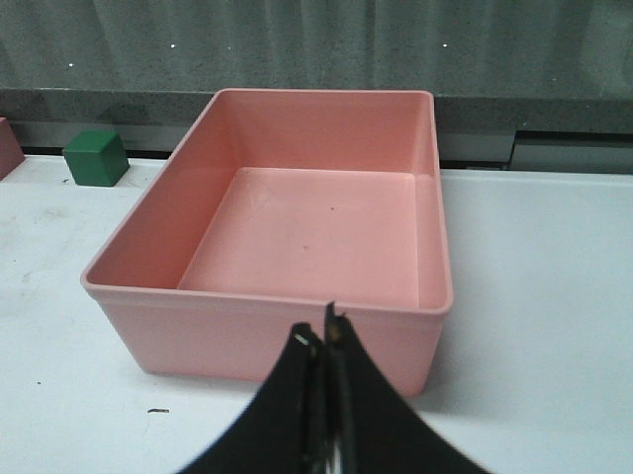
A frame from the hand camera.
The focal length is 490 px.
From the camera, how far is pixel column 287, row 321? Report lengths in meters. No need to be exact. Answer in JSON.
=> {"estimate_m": 0.31}
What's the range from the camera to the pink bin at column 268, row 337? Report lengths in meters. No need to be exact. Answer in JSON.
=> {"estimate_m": 0.32}
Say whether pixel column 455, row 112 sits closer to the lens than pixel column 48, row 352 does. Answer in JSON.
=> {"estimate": false}
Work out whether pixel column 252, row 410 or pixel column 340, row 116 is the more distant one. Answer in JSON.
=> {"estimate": "pixel column 340, row 116"}
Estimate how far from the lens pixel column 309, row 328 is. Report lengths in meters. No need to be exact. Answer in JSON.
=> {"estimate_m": 0.11}
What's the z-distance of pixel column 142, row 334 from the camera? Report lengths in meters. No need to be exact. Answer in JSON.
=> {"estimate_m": 0.34}
